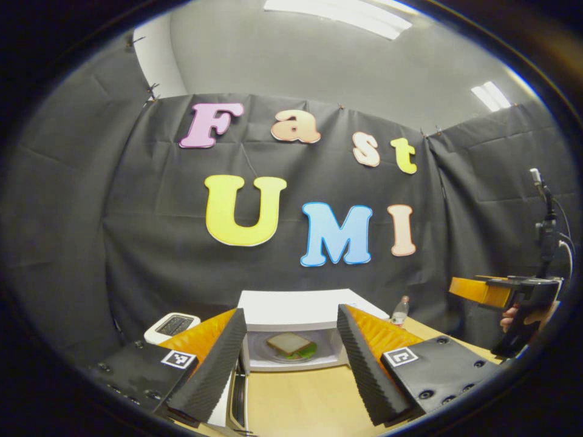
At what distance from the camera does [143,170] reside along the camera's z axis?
27.28 inches

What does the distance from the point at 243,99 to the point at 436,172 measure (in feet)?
4.604

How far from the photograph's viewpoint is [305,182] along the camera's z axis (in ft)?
2.985

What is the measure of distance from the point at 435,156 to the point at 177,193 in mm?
1669

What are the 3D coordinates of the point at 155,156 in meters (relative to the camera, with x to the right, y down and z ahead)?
(-0.662, -0.346, 0.730)

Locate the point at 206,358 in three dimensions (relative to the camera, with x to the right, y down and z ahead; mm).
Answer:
(-45, 83, 68)

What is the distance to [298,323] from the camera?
1.411 feet

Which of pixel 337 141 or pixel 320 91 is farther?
pixel 320 91

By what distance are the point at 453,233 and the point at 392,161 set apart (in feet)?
2.119

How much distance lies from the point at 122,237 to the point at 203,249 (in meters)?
0.390

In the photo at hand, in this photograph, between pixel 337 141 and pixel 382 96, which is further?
pixel 382 96

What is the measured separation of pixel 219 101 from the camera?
2.966 feet

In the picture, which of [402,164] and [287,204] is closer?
[287,204]

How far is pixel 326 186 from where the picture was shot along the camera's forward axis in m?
0.921

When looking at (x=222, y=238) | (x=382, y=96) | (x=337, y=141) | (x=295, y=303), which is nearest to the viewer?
(x=295, y=303)

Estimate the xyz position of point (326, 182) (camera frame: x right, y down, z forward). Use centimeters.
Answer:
(17.1, -19.7, 92.3)

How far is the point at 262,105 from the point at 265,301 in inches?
43.93

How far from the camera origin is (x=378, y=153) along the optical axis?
102.4 cm

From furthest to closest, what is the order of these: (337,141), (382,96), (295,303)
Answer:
(382,96), (337,141), (295,303)

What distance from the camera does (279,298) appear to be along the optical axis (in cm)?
60.6

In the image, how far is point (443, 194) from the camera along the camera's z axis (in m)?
1.040

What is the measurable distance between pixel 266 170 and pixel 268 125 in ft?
1.020

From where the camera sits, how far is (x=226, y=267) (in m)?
0.736
